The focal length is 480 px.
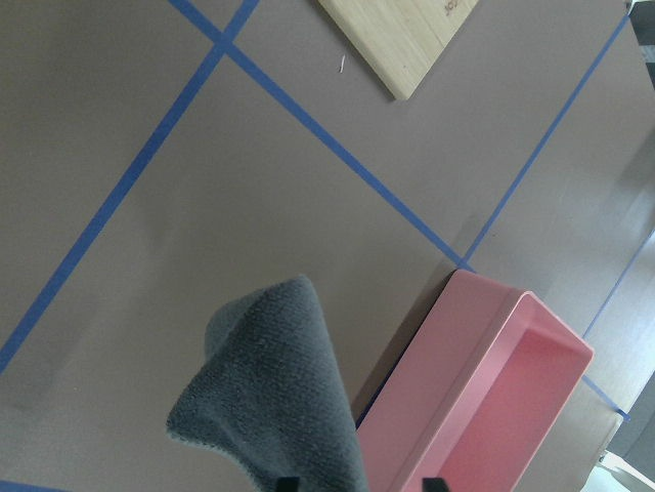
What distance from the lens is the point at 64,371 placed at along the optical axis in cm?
38.6

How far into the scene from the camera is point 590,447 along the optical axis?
3.460 ft

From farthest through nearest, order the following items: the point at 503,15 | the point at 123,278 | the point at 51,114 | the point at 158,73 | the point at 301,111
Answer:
the point at 503,15
the point at 301,111
the point at 123,278
the point at 158,73
the point at 51,114

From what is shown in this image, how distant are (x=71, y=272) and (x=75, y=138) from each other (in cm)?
10.1

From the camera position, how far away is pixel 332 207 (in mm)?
476

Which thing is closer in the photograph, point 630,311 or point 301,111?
point 301,111

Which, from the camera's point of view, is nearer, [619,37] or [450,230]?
[450,230]

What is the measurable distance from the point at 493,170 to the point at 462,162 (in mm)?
60

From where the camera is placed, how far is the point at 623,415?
1105mm

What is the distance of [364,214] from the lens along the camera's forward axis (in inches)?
19.75

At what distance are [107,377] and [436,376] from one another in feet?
1.141

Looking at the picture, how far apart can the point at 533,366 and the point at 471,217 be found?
27.4cm

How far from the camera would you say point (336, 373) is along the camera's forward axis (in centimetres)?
20.2

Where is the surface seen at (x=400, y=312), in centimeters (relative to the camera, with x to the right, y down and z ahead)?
(8.8, 7.7, 57.8)

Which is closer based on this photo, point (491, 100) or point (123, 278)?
point (123, 278)

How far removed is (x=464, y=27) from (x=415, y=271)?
0.270 m

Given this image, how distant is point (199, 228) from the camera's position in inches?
16.11

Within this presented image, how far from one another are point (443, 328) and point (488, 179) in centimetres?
19.1

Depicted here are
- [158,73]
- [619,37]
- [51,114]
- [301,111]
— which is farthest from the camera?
[619,37]

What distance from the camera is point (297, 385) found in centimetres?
19.1

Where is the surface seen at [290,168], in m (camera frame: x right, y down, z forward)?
(-0.035, -0.073, 0.437)

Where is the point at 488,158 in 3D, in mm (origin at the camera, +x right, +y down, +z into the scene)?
(194, -109, 576)

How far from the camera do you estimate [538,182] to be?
2.116 feet
